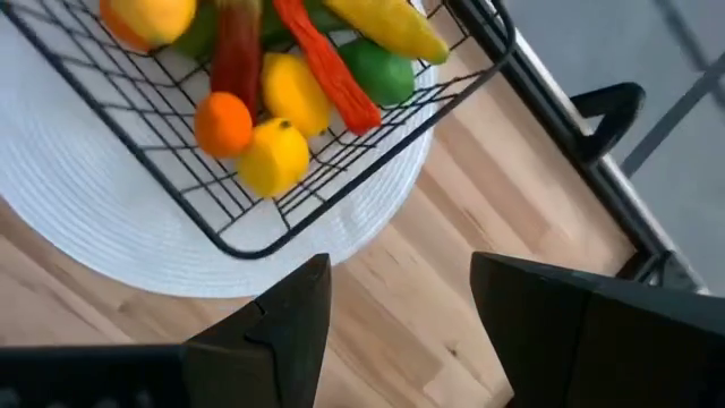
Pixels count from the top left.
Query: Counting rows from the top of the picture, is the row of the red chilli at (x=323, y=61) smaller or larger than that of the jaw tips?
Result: smaller
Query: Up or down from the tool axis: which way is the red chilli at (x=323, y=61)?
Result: up
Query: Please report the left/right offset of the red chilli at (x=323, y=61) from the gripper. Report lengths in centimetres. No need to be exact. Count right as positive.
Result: -5
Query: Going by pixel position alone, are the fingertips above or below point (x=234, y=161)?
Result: below
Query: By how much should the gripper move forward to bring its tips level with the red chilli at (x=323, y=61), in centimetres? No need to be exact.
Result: 20
